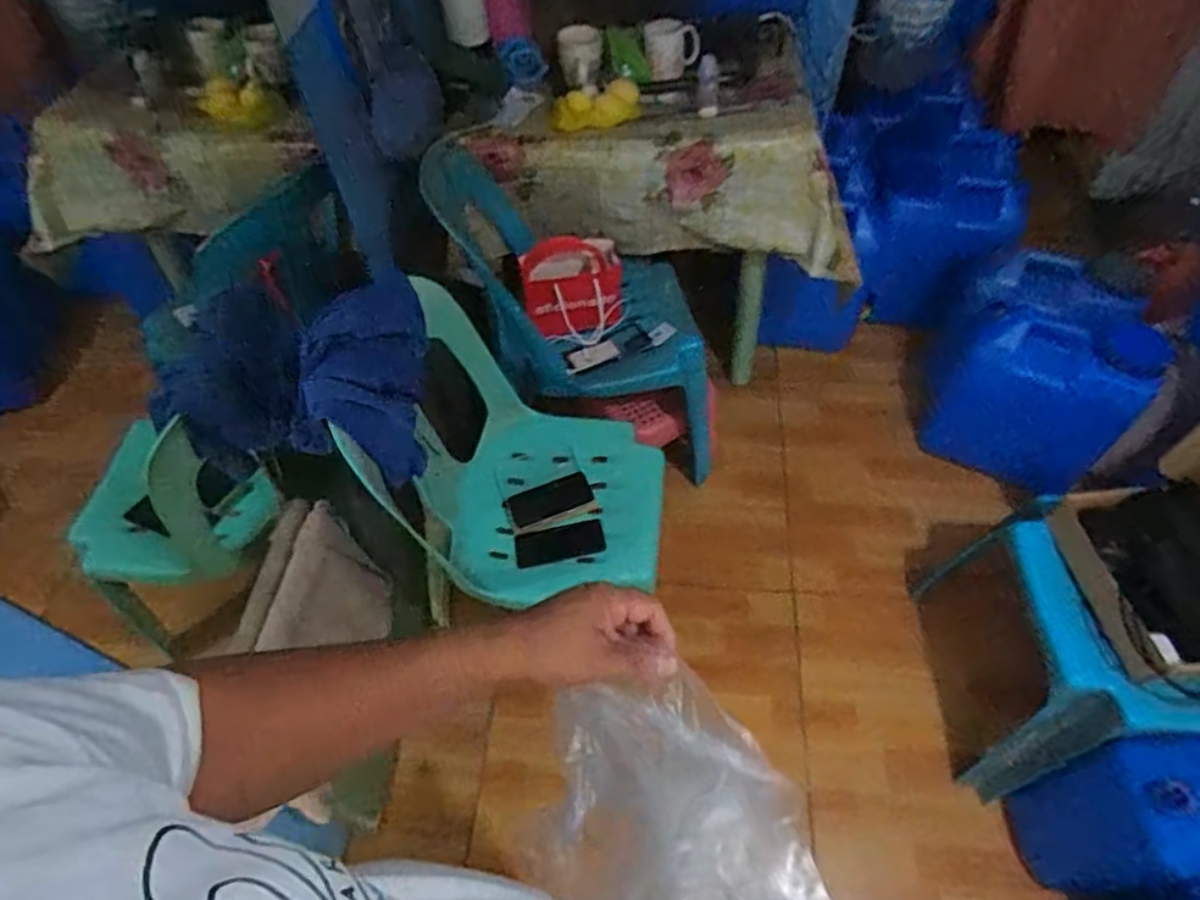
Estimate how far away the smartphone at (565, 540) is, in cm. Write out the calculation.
Edge pixels: (515, 553), (604, 534)
True span across the line of sight ~ 15.7 cm
Apparent span = sqrt((604 - 515)**2 + (553 - 534)**2) = 91 px
Focal length ~ 690 px
Depth = focal length * true span / apparent span = 690 * 15.7 / 91 = 119.0 cm
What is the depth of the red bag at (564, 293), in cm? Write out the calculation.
Edge pixels: (568, 235), (568, 337)
True span across the line of sight ~ 19.6 cm
Apparent span = 337 - 235 = 102 px
Depth = focal length * true span / apparent span = 690 * 19.6 / 102 = 132.6 cm
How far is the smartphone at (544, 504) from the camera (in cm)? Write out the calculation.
Edge pixels: (509, 517), (591, 487)
True span across the line of sight ~ 15.3 cm
Apparent span = sqrt((591 - 509)**2 + (517 - 487)**2) = 87 px
Depth = focal length * true span / apparent span = 690 * 15.3 / 87 = 121.3 cm
